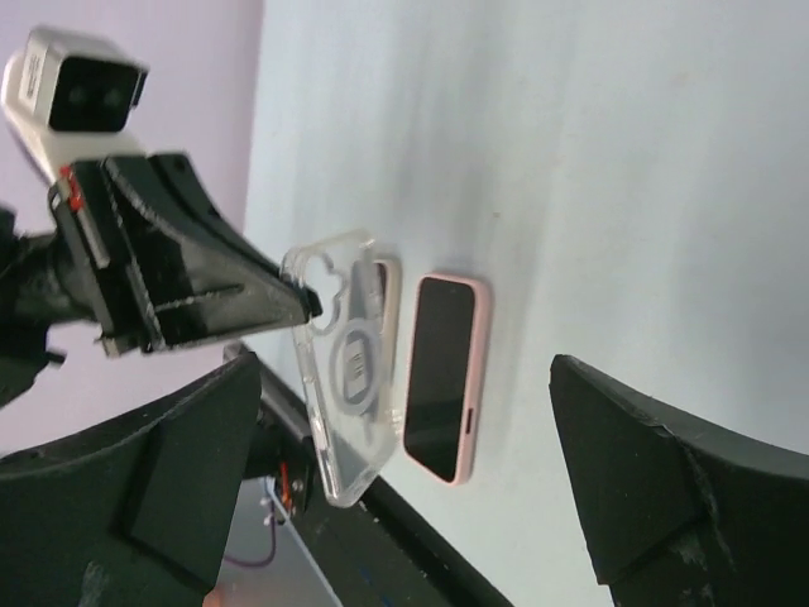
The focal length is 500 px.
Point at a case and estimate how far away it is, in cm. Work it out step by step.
Position in the image: (341, 354)
Edge pixels: (325, 241), (366, 488)
Apparent size = √((366 - 325)² + (488 - 241)²) = 250 px
Physical size ≈ 13.6 cm
Depth = focal length · physical size / apparent size = 500 · 13.6 / 250 = 27.2 cm
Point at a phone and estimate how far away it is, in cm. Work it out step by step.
Position in the image: (450, 335)
Edge pixels: (435, 475), (456, 276)
Apparent size = √((456 - 435)² + (475 - 276)²) = 200 px
Physical size ≈ 14.9 cm
Depth = focal length · physical size / apparent size = 500 · 14.9 / 200 = 37.2 cm
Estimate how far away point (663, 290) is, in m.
0.24
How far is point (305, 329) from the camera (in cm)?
24.3
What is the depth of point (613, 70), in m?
0.27
